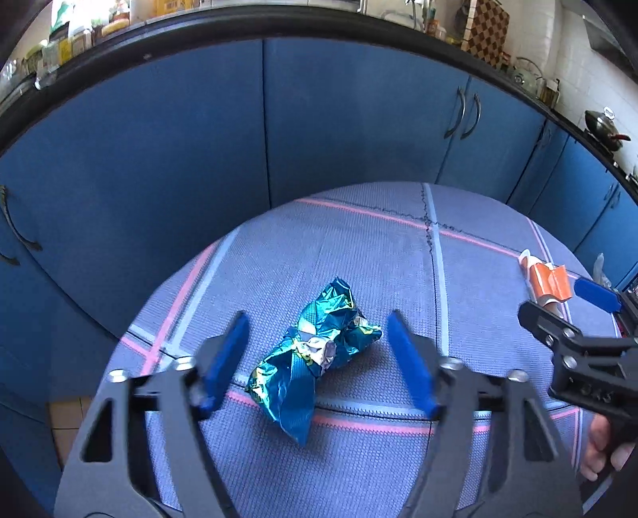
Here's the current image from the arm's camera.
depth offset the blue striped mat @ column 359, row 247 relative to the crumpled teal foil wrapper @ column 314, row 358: 8.1 cm
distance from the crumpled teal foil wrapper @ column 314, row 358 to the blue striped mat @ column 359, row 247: 10.0 cm
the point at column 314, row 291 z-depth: 15.4 cm
